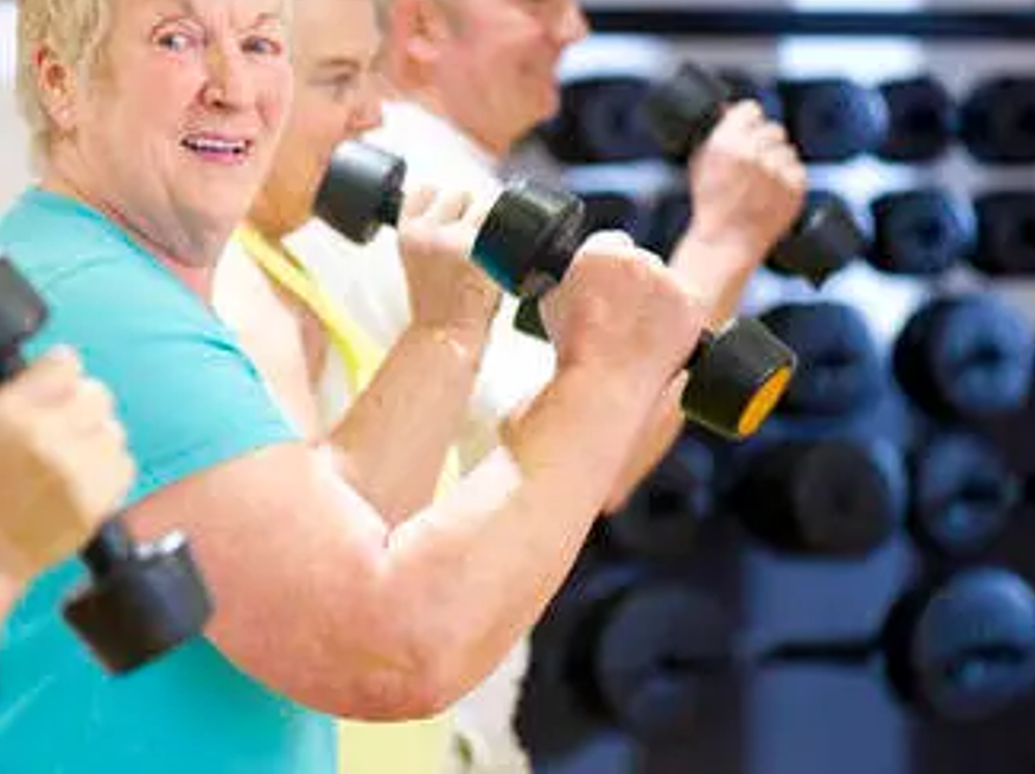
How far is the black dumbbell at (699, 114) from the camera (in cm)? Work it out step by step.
Edges: (661, 78), (838, 270)
True span ≈ 27.4 cm
Span in pixels = √((838 - 661)² + (270 - 78)²) = 261 px
Focal length ≈ 2810 px
Distance from the camera = focal length × true span / span in pixels = 2810 × 27.4 / 261 = 295.0 cm
